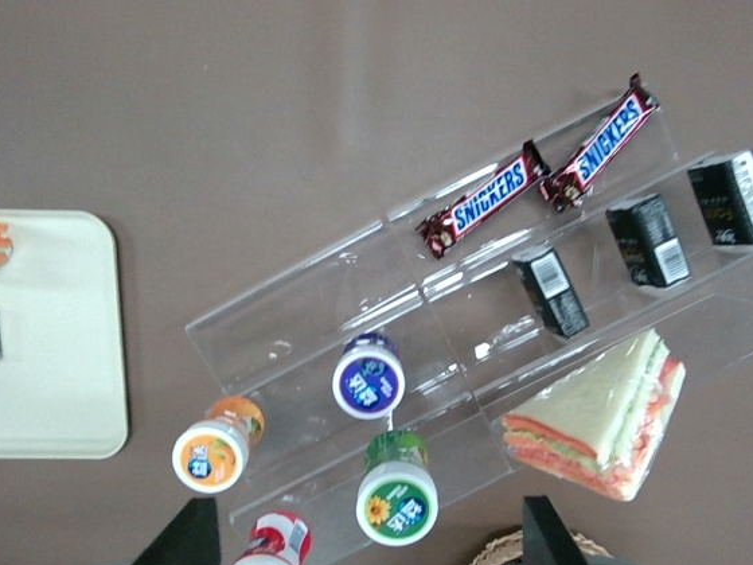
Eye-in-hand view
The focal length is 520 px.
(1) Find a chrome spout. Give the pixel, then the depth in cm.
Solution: I can't spot any chrome spout.
(2) Point to the green gum.
Solution: (x=398, y=491)
